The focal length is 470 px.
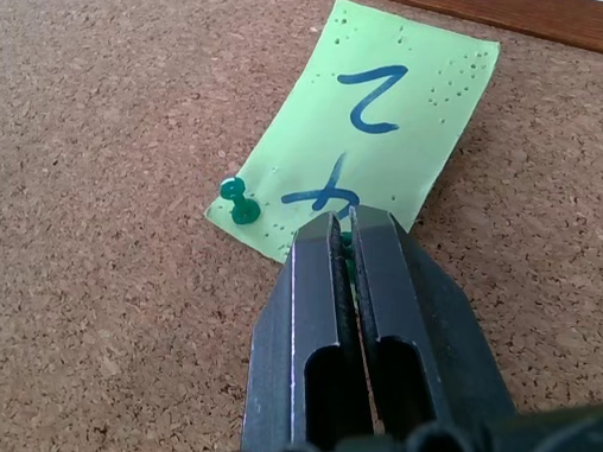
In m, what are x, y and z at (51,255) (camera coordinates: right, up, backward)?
(-0.073, -0.009, -0.137)

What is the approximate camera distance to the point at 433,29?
13.6 cm

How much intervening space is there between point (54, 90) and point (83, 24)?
0.04 meters

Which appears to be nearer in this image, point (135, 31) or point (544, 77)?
point (544, 77)

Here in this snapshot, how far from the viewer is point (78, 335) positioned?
0.12 metres

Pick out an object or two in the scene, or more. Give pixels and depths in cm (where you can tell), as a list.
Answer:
- green pushpin (344, 241)
- square pale-green green note (372, 139): 12.6 cm

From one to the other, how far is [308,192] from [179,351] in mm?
52

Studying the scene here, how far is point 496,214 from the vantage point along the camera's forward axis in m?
0.12

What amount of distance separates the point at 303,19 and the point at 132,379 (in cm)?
13.2

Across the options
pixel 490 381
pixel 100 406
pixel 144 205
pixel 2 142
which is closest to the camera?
pixel 490 381

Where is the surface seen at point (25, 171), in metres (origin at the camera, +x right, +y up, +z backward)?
(-0.092, 0.018, -0.155)

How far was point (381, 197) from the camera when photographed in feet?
0.39

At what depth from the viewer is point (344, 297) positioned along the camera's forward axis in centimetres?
7.5

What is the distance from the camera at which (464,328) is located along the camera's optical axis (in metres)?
0.07

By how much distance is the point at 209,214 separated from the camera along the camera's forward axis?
135 mm

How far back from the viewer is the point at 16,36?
190 millimetres

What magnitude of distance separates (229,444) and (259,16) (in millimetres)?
144

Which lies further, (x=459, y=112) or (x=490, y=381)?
(x=459, y=112)
